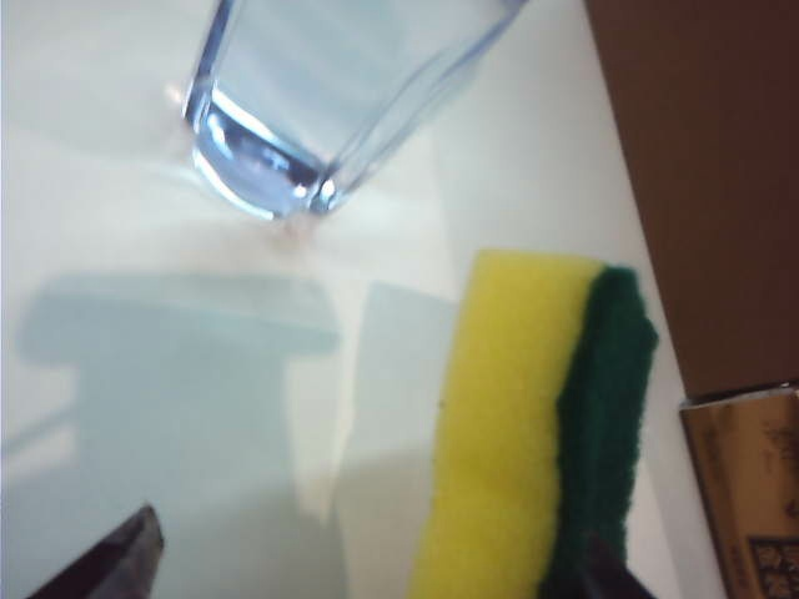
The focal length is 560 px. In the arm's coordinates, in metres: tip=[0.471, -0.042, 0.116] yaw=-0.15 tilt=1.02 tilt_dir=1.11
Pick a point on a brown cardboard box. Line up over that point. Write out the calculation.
Brown cardboard box: at (742, 437)
Where the gripper would land: (247, 541)
Error right in the picture ≈ 0.195 m
Error up in the picture ≈ 0.048 m
Picture right, in the arm's axes = (cos(yaw), sin(yaw)) = (cos(-0.15), sin(-0.15)) = (0.989, -0.149)
Picture up, in the arm's axes = (-sin(yaw), cos(yaw)) = (0.149, 0.989)
Move = error right × picture right + error up × picture up = 0.195 × (0.989, -0.149) + 0.048 × (0.149, 0.989) = (0.200, 0.018) m
New position = tip + move = (0.471, -0.042) + (0.200, 0.018) = (0.671, -0.024) m
Length of the move = √(0.200² + 0.018²) = 0.201 m
Already lined up (within 0.02 m)? 0.201 ≥ 0.02, so no
